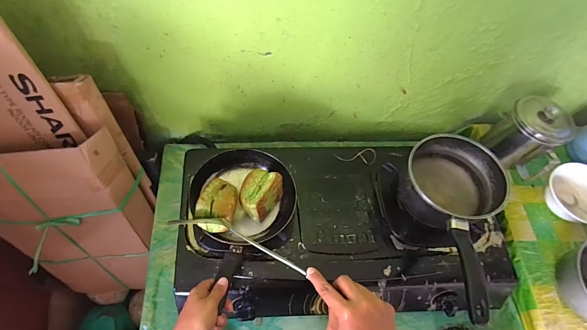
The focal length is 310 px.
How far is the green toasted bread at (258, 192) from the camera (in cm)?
63.0
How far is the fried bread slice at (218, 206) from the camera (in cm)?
60.5
